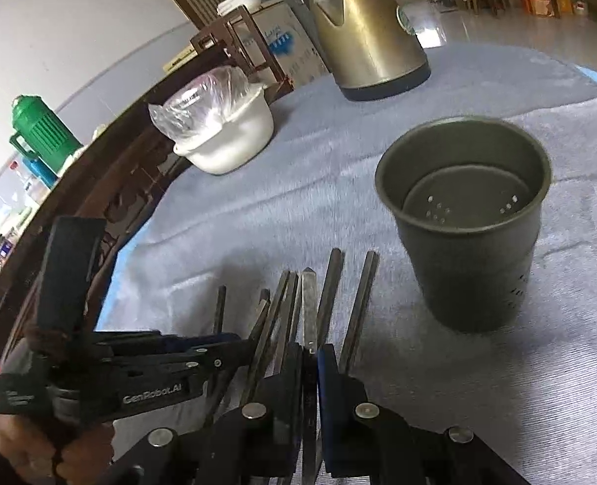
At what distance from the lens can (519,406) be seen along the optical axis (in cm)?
11.3

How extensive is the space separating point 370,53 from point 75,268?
1.382ft

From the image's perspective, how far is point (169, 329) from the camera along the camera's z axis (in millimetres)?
306

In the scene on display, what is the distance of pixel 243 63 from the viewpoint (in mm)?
1371

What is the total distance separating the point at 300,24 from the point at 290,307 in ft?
8.570

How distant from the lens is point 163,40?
1.674 m

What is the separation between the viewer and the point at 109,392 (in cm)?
10.4

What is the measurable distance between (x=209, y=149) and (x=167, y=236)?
15.2cm

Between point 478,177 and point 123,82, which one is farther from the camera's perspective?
point 123,82

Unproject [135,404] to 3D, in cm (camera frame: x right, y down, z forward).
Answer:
(-7.7, 7.3, 11.1)

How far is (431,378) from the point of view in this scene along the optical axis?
0.153 m

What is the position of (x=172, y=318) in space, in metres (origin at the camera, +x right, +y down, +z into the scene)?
(-0.143, 0.083, 0.314)

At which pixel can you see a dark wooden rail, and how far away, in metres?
(104, 199), 0.503 metres

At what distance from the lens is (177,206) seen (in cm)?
50.7

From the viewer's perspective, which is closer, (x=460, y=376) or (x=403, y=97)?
(x=460, y=376)

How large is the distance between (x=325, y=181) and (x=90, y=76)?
1790 mm

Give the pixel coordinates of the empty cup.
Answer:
(463, 220)

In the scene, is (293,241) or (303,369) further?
(293,241)

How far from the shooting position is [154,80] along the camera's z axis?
1.635m

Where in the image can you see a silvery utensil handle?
(308, 307)
